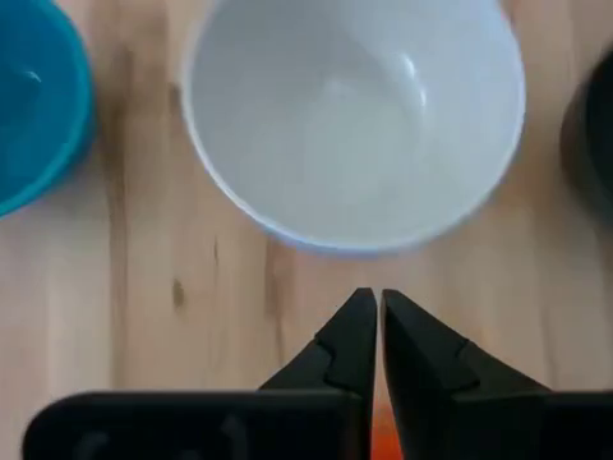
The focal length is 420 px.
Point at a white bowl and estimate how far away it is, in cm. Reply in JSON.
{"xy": [353, 101], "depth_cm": 25.3}
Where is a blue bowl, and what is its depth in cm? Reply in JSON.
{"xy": [12, 123], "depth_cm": 29.6}
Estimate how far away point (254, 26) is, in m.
0.200
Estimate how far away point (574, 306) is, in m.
0.298
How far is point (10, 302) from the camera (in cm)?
28.7
